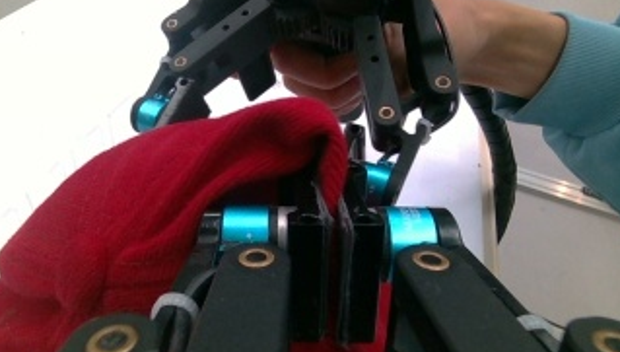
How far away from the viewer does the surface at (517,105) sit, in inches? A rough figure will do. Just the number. 11
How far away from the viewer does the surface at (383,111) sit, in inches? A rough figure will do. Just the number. 6
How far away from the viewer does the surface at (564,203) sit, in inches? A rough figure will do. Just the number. 55
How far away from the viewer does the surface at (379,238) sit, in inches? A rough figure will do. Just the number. 3
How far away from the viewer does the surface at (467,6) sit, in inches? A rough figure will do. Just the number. 9
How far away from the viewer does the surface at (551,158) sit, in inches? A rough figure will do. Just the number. 60
